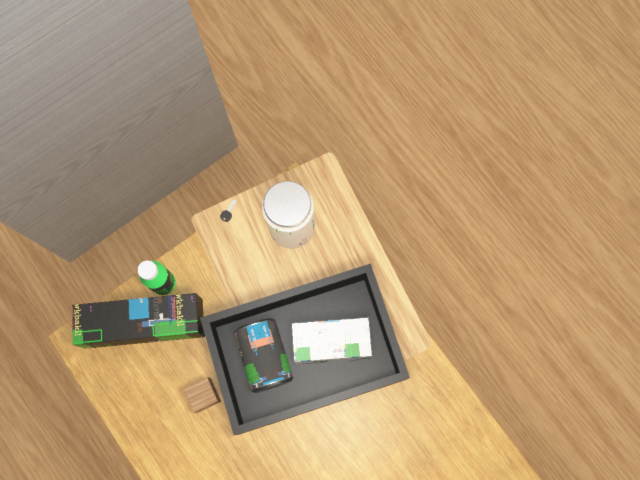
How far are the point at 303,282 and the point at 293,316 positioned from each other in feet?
0.209

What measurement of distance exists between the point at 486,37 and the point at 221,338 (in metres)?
1.333

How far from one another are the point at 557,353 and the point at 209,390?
1.086 metres

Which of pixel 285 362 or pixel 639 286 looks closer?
pixel 285 362

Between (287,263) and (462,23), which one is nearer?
(287,263)

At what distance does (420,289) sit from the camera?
202.7 cm

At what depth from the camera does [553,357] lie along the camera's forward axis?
6.493 feet

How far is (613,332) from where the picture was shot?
1.992 metres

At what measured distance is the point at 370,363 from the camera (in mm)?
1305

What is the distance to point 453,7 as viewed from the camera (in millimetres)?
2218

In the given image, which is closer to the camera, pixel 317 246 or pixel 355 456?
pixel 355 456

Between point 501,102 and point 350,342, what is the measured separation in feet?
3.821

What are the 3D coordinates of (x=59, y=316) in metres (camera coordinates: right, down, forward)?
(-0.701, 0.206, 2.026)

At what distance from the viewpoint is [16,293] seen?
2.043 metres

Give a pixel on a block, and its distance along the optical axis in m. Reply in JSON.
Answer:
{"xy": [202, 395], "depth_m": 1.257}

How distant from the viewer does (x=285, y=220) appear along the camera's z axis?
1.211 m

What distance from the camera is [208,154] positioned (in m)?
2.042

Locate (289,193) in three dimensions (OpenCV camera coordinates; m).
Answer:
(-0.049, -0.075, 1.221)

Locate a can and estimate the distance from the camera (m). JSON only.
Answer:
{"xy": [263, 355], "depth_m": 1.237}
